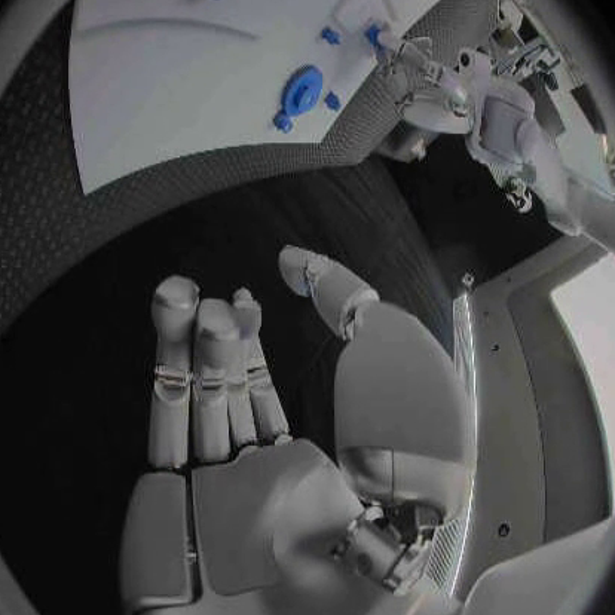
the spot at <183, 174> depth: 18.6 cm
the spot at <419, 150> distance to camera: 155.0 cm
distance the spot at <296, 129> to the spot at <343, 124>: 16.3 cm
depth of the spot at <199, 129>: 15.6 cm
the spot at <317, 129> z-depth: 32.3 cm
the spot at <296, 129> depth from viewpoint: 28.0 cm
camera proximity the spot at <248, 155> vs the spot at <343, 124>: the spot at <248, 155>
